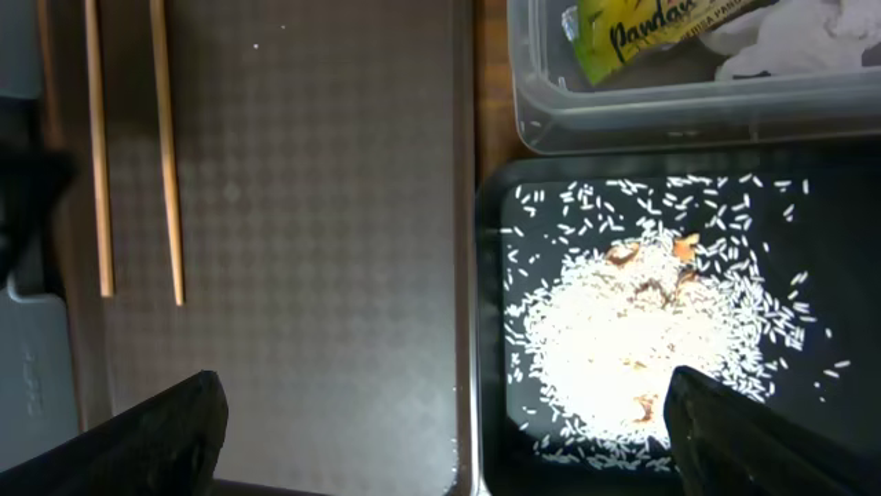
> How far ahead of the fingertips, in the direction they point, is the black tray at 821,243?
(A) 9.9 in
(B) 5.3 in
(C) 2.8 in
(B)
> How much lateral travel brings the tool tip in line with the black tray at 821,243?
(A) right 7.6 in
(B) left 7.6 in
(A)
